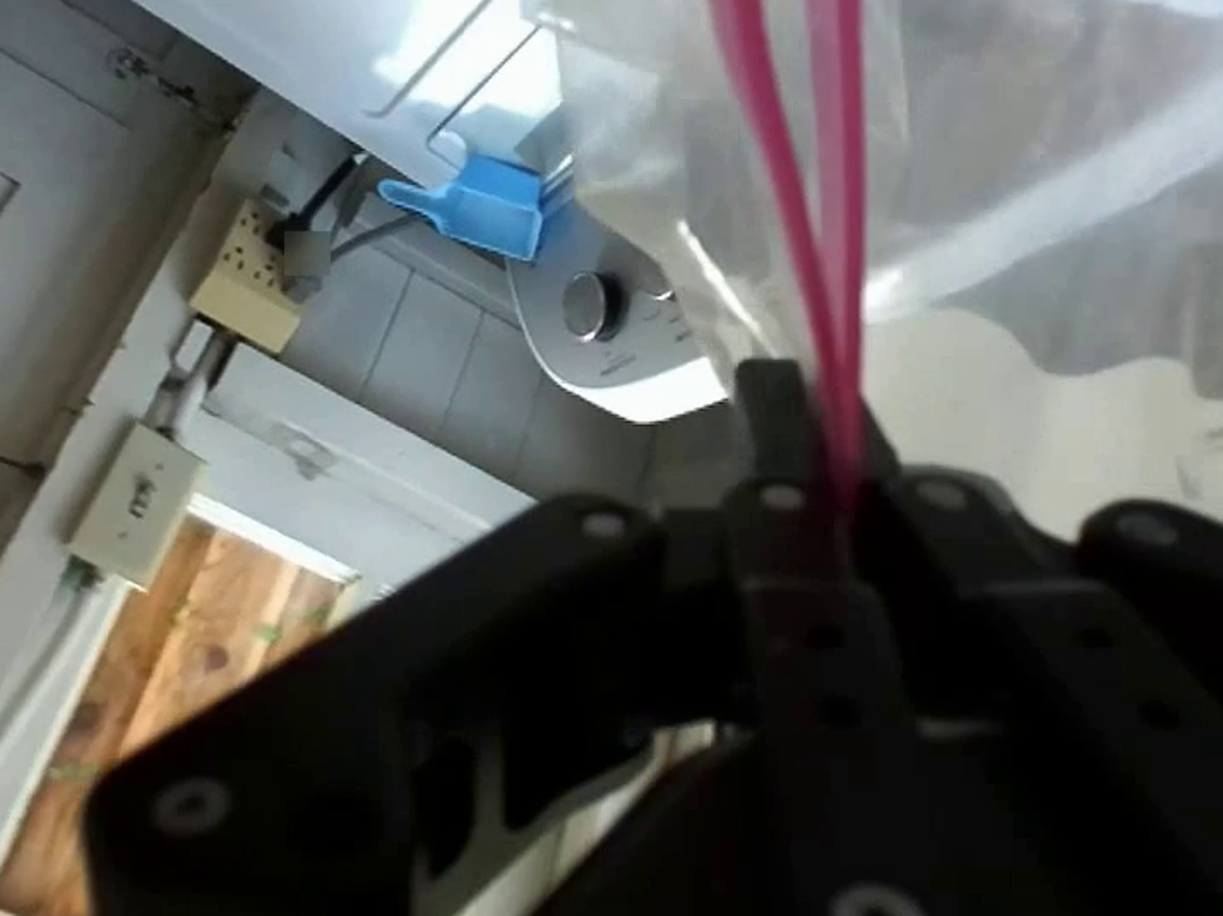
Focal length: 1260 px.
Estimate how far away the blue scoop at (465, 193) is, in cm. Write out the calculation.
Physical size ~ 6.8 cm
Edges: (451, 238), (479, 154)
Size in the image = sqrt((479 - 451)**2 + (238 - 154)**2) = 89 px
Distance = focal length * physical size / size in the image = 1260 * 6.8 / 89 = 96.3 cm
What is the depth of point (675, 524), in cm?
13.2
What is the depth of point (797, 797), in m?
0.078
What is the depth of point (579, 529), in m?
0.118
